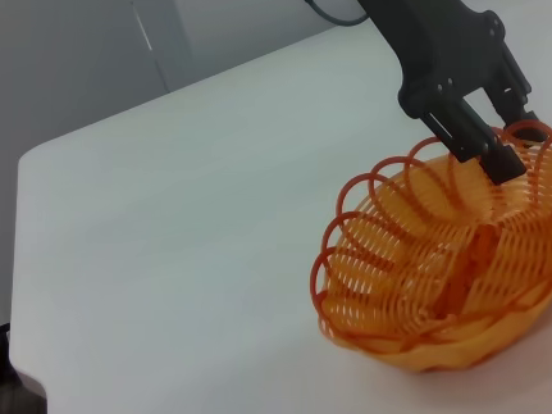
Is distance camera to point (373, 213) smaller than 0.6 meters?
Yes
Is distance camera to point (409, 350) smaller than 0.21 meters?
No
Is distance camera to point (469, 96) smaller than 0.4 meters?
No
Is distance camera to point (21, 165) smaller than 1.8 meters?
Yes
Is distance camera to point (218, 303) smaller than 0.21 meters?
No
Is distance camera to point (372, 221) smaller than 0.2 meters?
No
